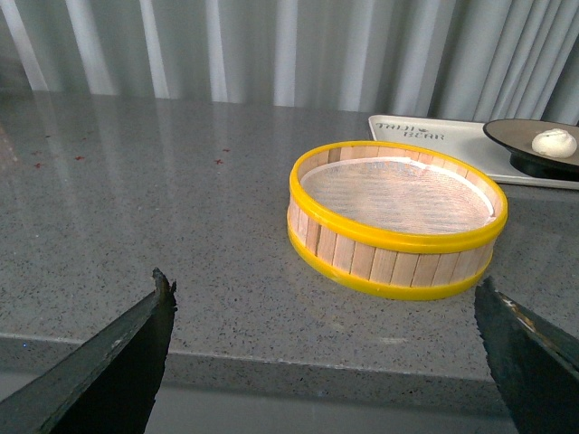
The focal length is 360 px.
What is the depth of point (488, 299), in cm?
9.3
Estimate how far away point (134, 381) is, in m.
0.077
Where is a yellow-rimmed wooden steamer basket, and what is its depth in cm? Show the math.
Pixel: (421, 261)
Edge pixels: (291, 200), (494, 240)
Size in pixels = √((494 − 291)² + (240 − 200)²) = 207 px
Actual size ≈ 18.2 cm
Distance from the camera = focal length × actual size / size in pixels = 360 × 18.2 / 207 = 31.7 cm
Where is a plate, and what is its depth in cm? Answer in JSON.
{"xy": [509, 136], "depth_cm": 60.2}
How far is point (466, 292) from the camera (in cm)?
32.7
